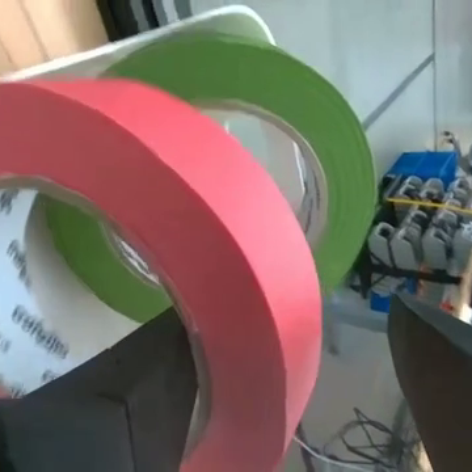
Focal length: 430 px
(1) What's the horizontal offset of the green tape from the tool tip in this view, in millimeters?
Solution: left 25 millimeters
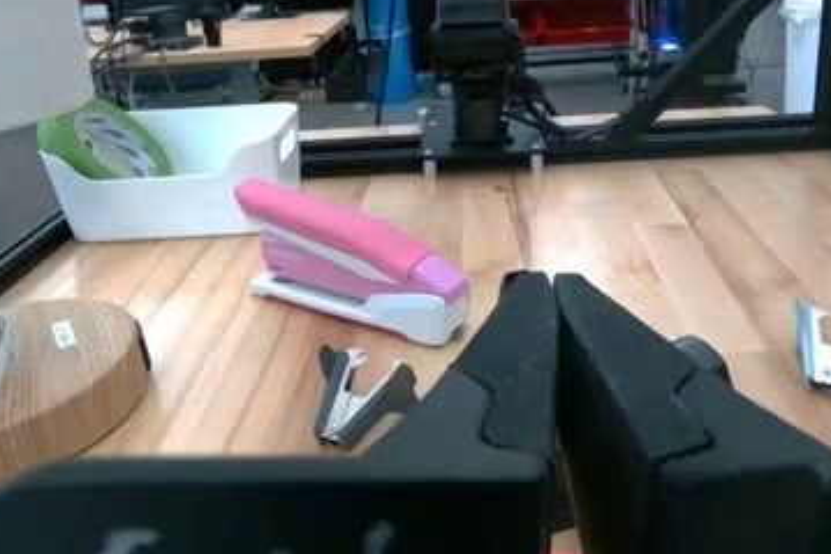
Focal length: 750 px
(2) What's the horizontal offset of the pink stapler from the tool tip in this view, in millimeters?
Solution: left 95 millimeters
